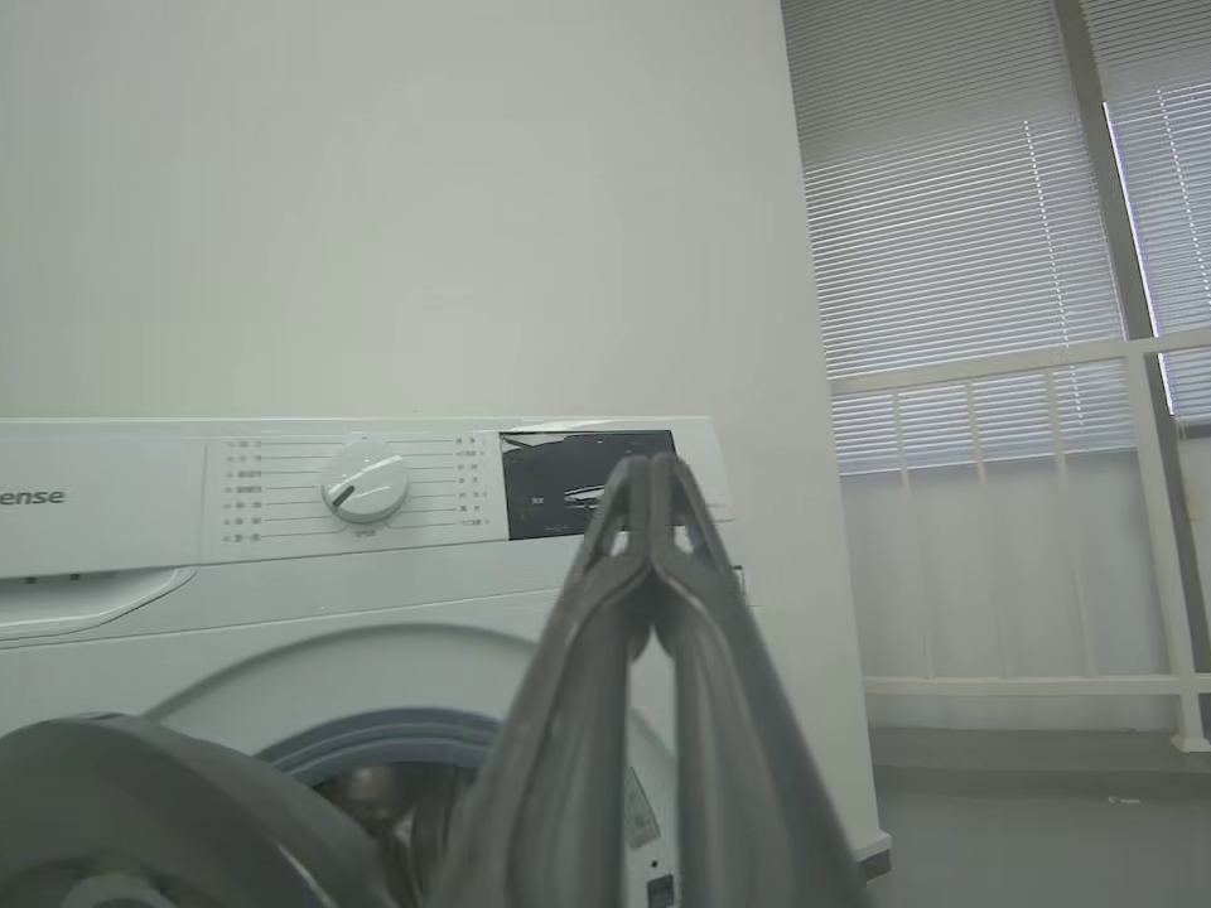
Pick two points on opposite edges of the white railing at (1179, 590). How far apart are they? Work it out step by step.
Real size ≈ 104.7 cm
Edges: (1150, 340), (1199, 751)
Apparent size = sqrt((1199 - 1150)^2 + (751 - 340)^2) = 414 px
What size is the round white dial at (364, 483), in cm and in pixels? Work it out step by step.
Real size ≈ 5.6 cm
Edges: (334, 513), (394, 454)
Apparent size = sqrt((394 - 334)^2 + (513 - 454)^2) = 84 px
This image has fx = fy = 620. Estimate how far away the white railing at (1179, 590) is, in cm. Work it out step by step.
Depth = focal length * real size / apparent size = 620 * 104.7 / 414 = 156.8 cm
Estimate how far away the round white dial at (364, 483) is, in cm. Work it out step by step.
Depth = focal length * real size / apparent size = 620 * 5.6 / 84 = 41.3 cm
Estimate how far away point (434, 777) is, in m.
0.42
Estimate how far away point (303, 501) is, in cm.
42.2
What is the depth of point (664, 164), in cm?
116.3
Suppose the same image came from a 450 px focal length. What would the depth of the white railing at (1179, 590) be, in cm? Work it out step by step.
Depth = focal length * real size / apparent size = 450 * 104.7 / 414 = 113.8 cm
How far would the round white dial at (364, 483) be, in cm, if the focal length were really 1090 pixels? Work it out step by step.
Depth = focal length * real size / apparent size = 1090 * 5.6 / 84 = 72.7 cm
